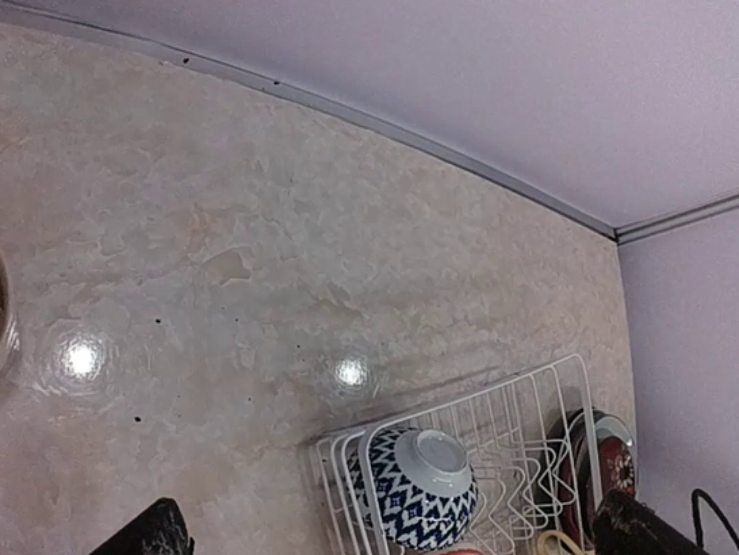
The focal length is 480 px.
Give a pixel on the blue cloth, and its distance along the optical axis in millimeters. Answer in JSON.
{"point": null, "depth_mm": null}
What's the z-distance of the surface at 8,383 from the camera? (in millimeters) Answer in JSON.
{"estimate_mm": 268}
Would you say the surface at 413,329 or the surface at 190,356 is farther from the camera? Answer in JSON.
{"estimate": "surface at 413,329"}
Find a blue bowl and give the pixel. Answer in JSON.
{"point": [416, 485]}
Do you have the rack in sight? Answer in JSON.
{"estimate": true}
